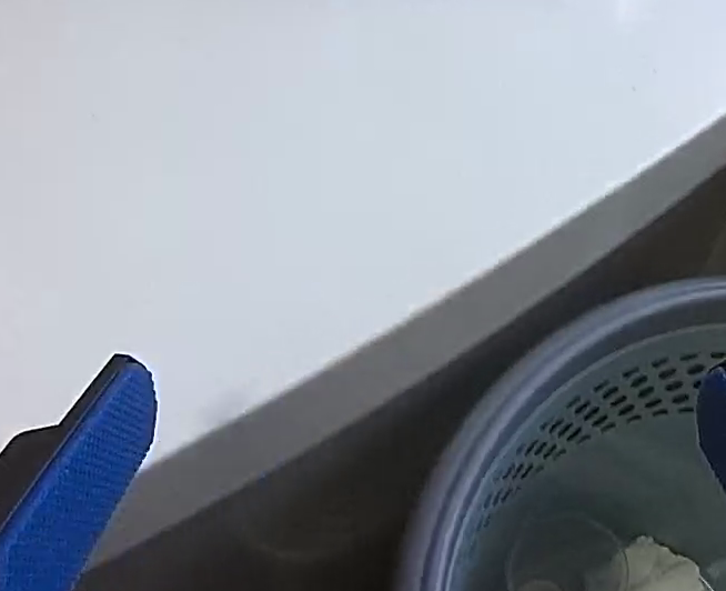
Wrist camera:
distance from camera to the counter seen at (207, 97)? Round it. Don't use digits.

twenty-two centimetres

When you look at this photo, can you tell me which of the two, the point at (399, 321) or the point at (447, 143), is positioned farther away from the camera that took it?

the point at (447, 143)

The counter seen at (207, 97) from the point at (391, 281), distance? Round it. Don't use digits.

ten centimetres

